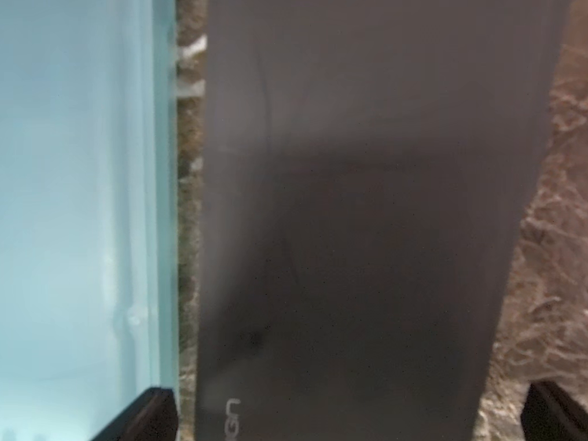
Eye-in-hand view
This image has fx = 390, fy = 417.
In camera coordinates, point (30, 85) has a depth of 96 millimeters.
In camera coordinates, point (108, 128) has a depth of 95 millimeters.
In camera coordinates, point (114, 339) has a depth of 112 millimeters.
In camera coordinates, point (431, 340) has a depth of 109 millimeters.
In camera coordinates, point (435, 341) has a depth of 109 millimeters.
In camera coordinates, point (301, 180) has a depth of 102 millimeters.
